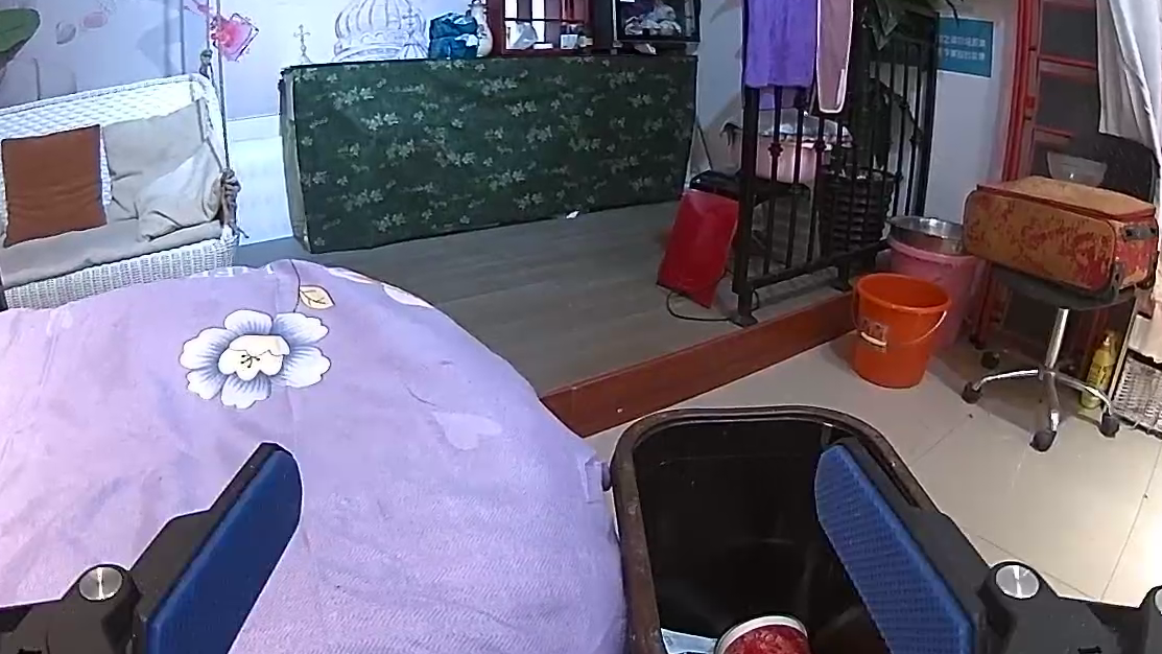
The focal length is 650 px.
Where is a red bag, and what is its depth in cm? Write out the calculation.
Location: (707, 218)
Edges: (685, 295), (714, 194)
Size in the image = sqrt((714 - 685)^2 + (295 - 194)^2) = 105 px
Real size: about 33.9 cm
Distance = focal length * real size / size in the image = 650 * 33.9 / 105 = 209.9 cm
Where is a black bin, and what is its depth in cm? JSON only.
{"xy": [713, 491], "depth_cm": 52.3}
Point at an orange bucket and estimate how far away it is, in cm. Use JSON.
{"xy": [899, 312], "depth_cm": 164.2}
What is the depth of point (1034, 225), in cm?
133.4
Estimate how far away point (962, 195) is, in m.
2.142
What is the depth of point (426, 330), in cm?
54.4
